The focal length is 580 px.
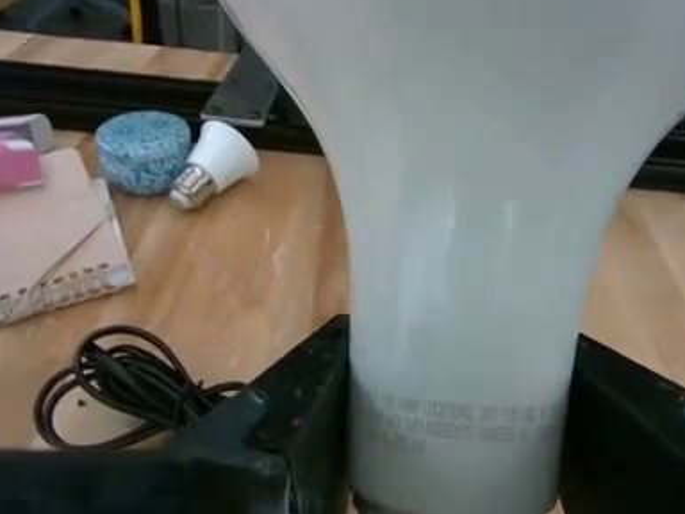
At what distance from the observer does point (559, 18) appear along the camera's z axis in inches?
2.41

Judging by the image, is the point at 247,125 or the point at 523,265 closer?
the point at 523,265

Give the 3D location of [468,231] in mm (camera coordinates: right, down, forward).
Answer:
(16, -3, 73)

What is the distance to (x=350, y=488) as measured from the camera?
0.089 meters

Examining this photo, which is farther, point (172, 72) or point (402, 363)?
point (172, 72)

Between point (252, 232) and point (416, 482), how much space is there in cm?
31.4

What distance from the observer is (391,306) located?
7.9 centimetres

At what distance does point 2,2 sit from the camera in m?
0.733

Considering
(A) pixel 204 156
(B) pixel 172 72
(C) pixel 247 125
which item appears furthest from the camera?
(B) pixel 172 72

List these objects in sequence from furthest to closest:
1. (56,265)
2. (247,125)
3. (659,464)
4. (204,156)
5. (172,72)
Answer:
1. (172,72)
2. (247,125)
3. (204,156)
4. (56,265)
5. (659,464)

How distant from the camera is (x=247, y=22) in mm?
77

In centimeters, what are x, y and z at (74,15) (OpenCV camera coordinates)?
(-114.5, -103.5, 249.0)

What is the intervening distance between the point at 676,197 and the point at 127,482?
1.659ft

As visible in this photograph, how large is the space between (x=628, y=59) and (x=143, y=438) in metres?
0.252

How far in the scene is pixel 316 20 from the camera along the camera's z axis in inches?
2.74

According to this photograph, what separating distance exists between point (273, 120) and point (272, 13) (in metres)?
0.390

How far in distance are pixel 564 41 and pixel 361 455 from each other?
62 millimetres

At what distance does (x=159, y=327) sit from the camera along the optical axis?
1.040ft

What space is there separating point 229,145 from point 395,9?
34.4 cm

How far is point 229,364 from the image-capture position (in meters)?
0.300

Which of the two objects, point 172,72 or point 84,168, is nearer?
point 84,168

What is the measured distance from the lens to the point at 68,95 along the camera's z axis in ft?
1.573

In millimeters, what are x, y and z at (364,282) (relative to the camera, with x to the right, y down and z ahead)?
(3, 4, 83)
